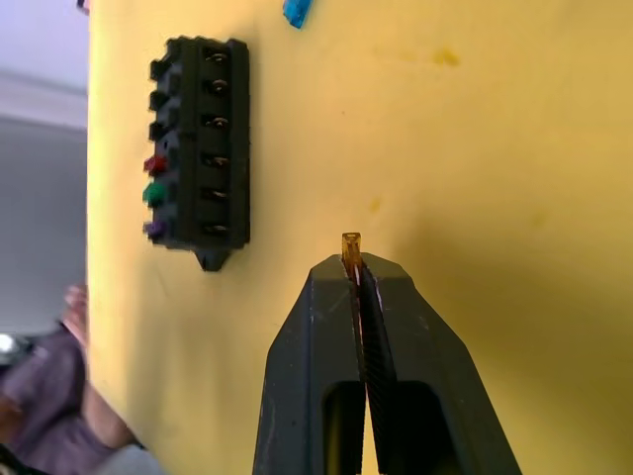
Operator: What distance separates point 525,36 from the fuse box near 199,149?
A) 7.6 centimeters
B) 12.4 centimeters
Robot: B
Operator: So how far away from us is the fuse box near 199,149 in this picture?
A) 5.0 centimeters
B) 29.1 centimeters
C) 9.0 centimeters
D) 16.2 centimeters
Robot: D
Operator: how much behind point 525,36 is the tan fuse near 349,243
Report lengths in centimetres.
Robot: 2.0 centimeters.
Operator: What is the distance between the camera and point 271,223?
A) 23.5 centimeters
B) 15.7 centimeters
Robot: B
